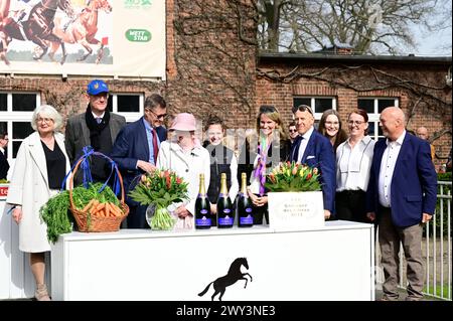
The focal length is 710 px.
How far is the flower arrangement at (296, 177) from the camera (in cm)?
477.0
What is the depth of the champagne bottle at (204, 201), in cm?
467.2
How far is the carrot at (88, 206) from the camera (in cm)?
444.9
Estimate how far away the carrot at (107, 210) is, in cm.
446.9
